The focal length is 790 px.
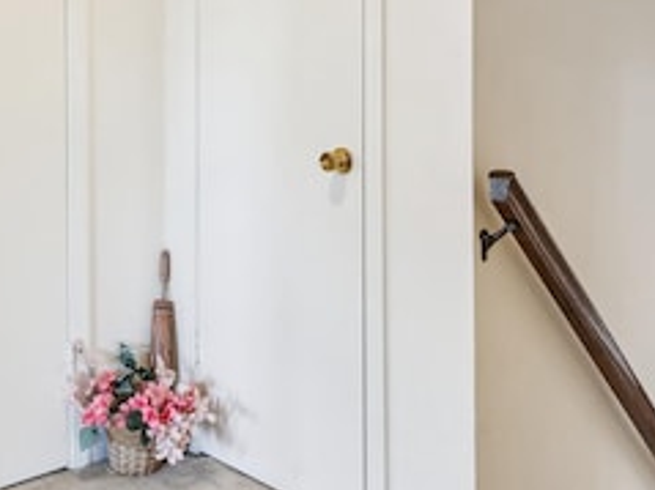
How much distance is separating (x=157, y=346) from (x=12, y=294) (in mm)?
512

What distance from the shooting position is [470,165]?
76.2 inches

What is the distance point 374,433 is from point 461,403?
277 mm

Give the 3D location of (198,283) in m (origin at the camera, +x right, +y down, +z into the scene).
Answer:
(-0.42, 0.12, 2.56)

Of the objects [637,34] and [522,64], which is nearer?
[522,64]

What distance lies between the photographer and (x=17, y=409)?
2.27 metres

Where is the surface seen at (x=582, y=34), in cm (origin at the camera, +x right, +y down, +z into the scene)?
(69, -60, 236)

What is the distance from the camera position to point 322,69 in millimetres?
2161

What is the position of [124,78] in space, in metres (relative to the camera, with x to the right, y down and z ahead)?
(-0.64, -0.52, 2.40)

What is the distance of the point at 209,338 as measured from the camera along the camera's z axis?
2.56 m

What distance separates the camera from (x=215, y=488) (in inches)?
95.4

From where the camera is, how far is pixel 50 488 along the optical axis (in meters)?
2.30

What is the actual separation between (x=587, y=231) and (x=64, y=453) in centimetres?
167

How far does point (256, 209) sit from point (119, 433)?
2.56ft

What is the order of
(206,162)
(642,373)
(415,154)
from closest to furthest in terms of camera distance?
(415,154) → (206,162) → (642,373)

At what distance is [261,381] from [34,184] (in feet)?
2.91

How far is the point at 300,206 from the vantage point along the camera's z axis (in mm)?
2277

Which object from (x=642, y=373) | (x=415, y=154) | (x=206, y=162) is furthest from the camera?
(x=642, y=373)

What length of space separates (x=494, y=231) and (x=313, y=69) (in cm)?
63

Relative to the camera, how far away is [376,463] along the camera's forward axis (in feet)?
7.22

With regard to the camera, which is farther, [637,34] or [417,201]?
[637,34]

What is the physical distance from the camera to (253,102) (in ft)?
7.65

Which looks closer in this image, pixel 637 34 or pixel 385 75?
pixel 385 75
